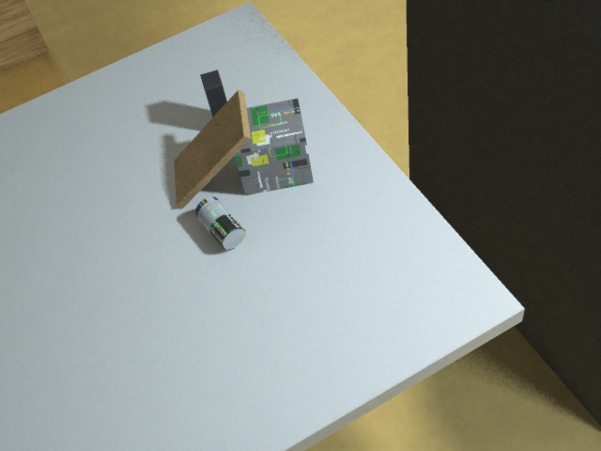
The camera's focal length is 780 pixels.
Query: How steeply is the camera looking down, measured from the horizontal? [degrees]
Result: about 53°
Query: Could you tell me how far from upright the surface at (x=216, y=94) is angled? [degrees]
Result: about 0°
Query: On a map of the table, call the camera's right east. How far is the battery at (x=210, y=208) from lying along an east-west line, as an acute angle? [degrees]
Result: about 54°
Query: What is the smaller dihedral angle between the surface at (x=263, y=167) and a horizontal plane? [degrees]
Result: about 90°
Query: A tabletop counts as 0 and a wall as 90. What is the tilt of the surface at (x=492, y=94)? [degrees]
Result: about 90°
